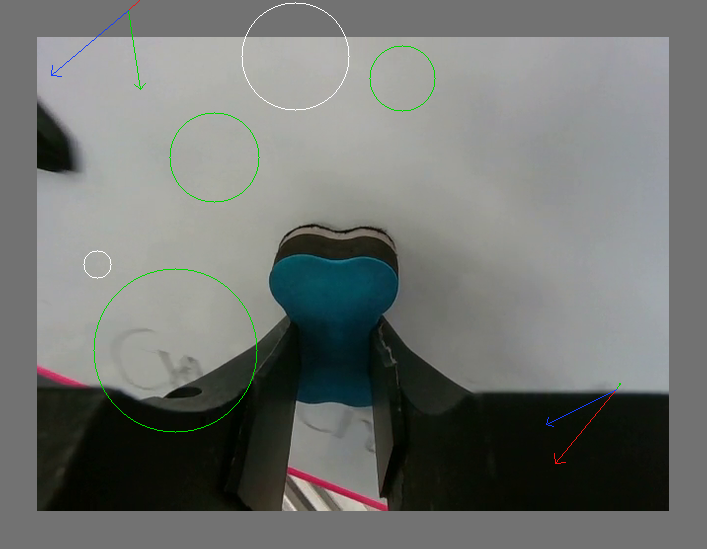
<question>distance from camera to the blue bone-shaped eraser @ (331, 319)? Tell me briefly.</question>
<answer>Roughly 4.8 in from the viewpoint.</answer>
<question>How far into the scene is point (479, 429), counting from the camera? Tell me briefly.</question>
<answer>1.3 in or so.</answer>
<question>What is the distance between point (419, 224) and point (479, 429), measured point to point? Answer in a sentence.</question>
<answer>I'd say 4.3 in.</answer>
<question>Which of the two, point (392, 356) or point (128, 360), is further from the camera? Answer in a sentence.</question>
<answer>I think point (128, 360).</answer>
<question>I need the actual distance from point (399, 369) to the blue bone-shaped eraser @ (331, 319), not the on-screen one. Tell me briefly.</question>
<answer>Just about 1.5 in.</answer>
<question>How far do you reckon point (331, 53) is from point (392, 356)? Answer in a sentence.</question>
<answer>I get 3.5 in.</answer>
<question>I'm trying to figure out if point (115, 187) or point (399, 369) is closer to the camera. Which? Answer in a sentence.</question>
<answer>Point (399, 369) is in front.</answer>
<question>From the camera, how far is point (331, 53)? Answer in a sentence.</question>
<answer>I'd estimate 4.4 in.</answer>
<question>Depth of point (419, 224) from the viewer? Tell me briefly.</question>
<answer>Close to 5.4 in.</answer>
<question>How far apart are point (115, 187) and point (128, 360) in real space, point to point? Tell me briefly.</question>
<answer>roughly 3.4 in</answer>
